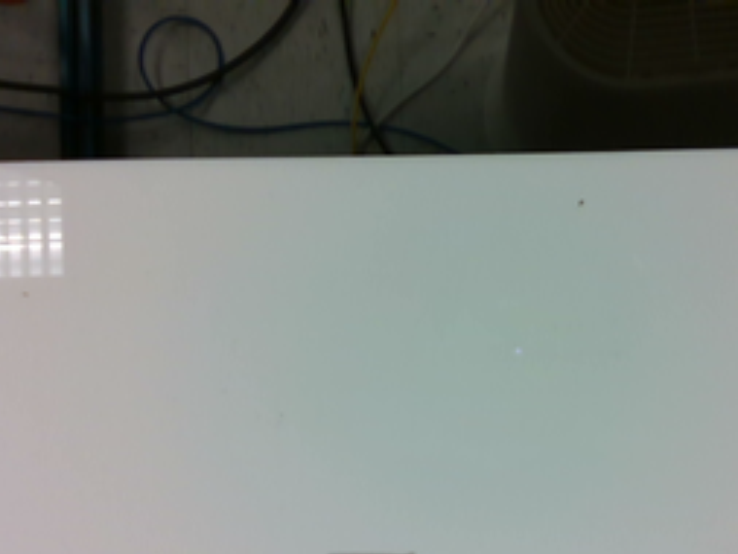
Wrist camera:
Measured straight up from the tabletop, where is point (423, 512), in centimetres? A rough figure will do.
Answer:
0cm
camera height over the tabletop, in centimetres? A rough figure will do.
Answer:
31cm
